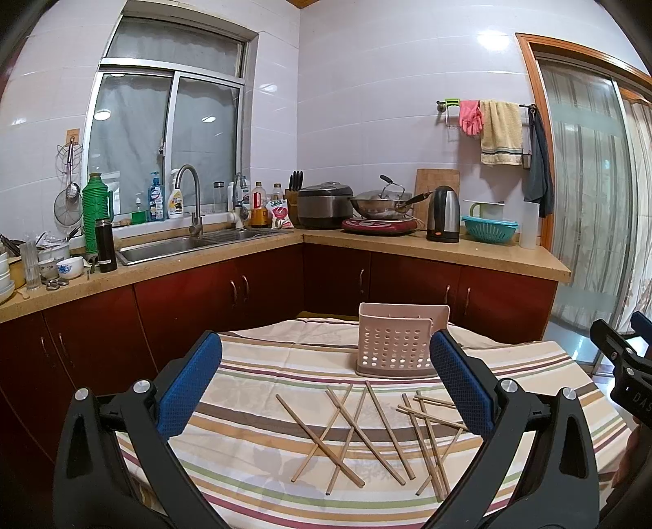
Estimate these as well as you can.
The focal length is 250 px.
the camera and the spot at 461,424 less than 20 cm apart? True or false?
false
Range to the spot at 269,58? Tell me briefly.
It's 141.0 cm away.
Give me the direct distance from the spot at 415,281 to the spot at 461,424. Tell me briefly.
Straight line: 62.2 cm.
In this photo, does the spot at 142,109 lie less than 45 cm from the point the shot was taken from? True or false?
false
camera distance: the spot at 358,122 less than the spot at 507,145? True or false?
false
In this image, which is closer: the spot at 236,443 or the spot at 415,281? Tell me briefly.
That's the spot at 236,443.
